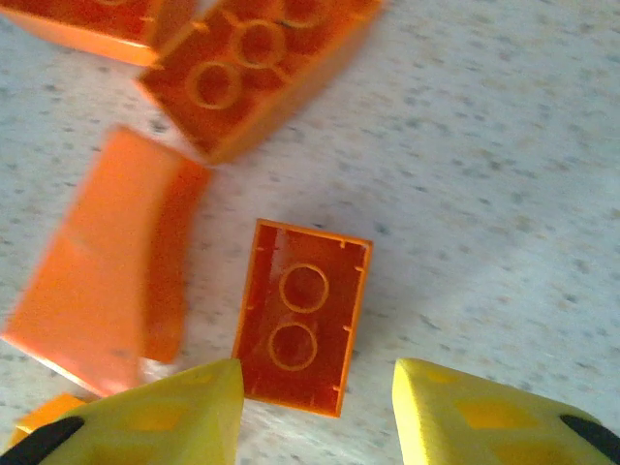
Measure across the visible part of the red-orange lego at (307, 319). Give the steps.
Real size ≈ 3.3 cm
Edges: (242, 307), (355, 329)
Size in the image = √((355 - 242)² + (329 - 307)²) = 115 px
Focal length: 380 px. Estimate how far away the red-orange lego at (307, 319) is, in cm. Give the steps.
Depth = focal length × real size / size in the image = 380 × 3.3 / 115 = 10.9 cm
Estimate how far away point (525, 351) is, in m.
0.12
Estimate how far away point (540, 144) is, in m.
0.12
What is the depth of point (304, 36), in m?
0.10
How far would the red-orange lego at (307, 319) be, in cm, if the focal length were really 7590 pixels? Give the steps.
Depth = focal length × real size / size in the image = 7590 × 3.3 / 115 = 217.8 cm
